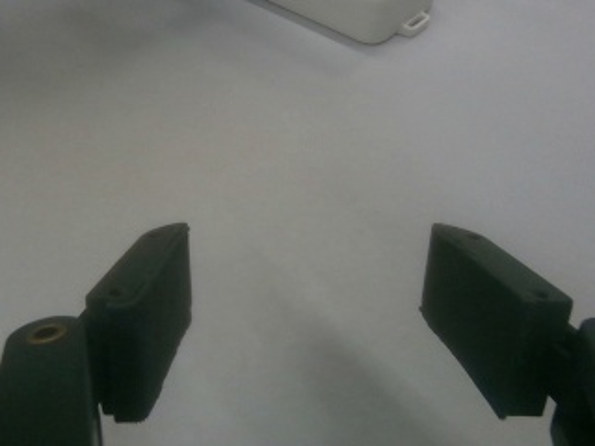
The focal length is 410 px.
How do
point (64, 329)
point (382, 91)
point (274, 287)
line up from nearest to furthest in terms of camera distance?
1. point (64, 329)
2. point (274, 287)
3. point (382, 91)

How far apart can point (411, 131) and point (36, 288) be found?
18.3 centimetres

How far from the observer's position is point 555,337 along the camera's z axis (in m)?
0.071

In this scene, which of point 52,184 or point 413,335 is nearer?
point 413,335

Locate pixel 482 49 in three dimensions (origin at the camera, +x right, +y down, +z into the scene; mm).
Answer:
(107, -101, 241)

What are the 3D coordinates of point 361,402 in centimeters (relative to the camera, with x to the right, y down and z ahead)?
(2.1, 5.9, 13.4)

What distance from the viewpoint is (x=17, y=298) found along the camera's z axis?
0.152 m

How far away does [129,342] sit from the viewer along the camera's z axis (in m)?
0.064

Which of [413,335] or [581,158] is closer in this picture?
[413,335]

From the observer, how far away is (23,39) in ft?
0.826

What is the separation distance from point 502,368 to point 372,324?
7.4cm

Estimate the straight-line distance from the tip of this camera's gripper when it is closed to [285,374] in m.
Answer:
0.053

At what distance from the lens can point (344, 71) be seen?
0.230 m

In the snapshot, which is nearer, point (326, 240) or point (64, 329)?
point (64, 329)

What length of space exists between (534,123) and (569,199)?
47 millimetres

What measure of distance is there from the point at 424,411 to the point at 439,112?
145 mm

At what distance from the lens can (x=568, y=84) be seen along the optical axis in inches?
8.84

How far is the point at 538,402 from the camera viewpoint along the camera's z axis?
2.95 inches

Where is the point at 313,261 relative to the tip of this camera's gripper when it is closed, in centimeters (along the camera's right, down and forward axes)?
(0.4, 0.9, 5.1)

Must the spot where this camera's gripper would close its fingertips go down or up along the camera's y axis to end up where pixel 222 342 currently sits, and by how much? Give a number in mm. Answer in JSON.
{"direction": "down", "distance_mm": 37}

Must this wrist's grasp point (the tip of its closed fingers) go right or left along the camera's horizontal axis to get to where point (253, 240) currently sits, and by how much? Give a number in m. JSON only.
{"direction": "left", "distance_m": 0.020}

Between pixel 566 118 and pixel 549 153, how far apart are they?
0.094 ft

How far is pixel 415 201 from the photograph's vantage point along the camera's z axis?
0.591 ft

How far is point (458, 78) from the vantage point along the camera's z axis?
8.91 inches

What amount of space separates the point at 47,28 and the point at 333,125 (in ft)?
0.688

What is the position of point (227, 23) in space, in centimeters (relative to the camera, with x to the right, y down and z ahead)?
(-4.6, -13.0, 25.9)

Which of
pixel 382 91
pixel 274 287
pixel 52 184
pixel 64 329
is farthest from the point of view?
pixel 382 91
